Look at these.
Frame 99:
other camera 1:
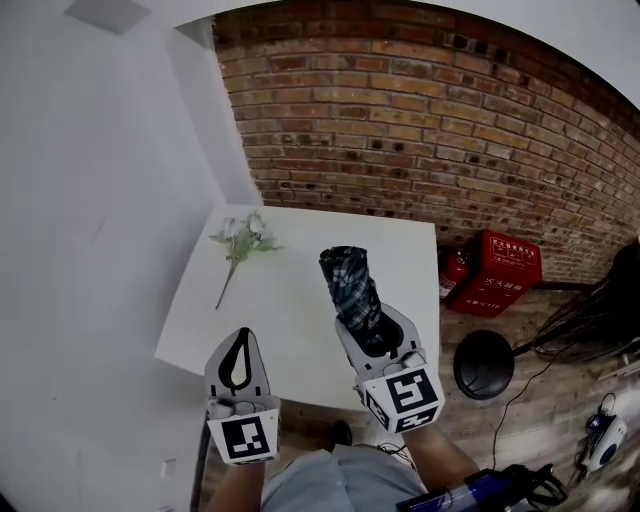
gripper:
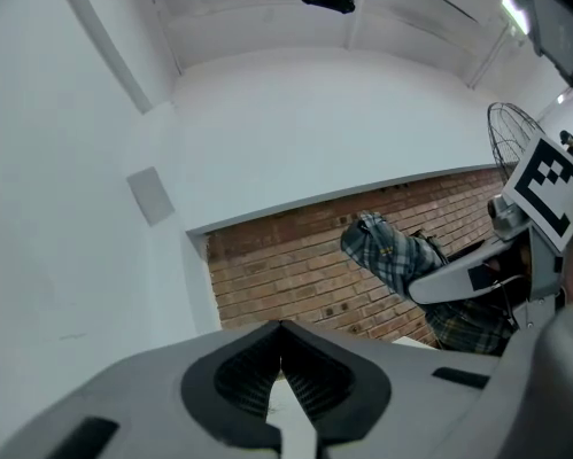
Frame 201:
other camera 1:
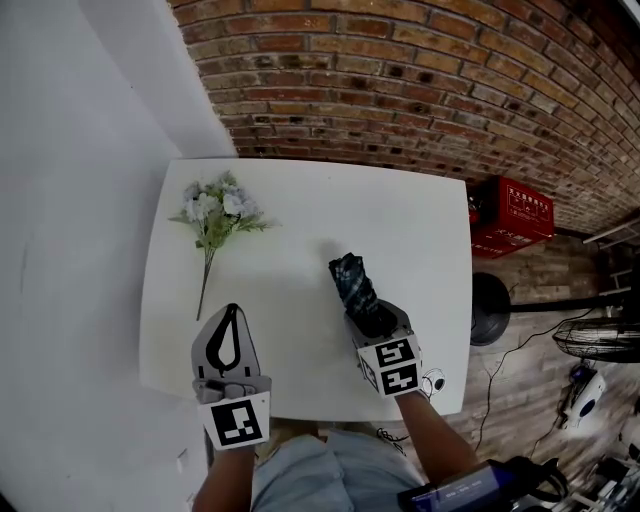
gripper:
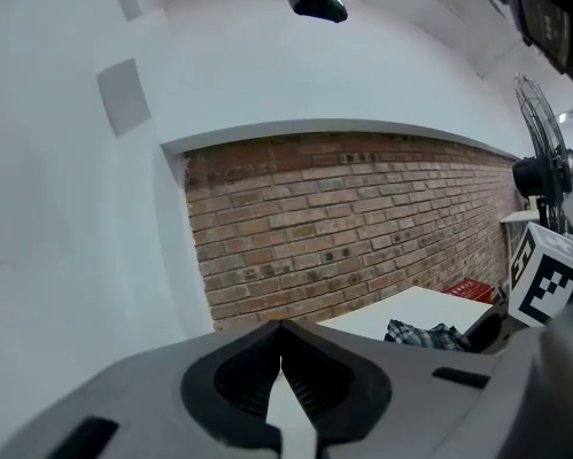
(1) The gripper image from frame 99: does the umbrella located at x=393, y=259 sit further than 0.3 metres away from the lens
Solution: No.
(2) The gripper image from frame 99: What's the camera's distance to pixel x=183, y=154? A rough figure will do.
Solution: 0.81 metres from the camera.
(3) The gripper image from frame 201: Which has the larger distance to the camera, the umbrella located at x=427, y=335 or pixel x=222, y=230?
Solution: Pixel x=222, y=230 is farther.
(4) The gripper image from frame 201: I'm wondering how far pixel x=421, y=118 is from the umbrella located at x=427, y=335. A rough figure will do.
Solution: About 1.05 metres.
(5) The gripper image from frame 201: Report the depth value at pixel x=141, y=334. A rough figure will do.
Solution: That's 0.35 metres.
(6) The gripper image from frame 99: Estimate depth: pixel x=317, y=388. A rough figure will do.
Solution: 0.07 metres.
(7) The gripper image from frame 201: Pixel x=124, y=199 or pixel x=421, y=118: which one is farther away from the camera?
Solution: Pixel x=421, y=118 is deeper.
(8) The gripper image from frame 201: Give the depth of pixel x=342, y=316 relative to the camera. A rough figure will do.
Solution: Approximately 0.46 metres.
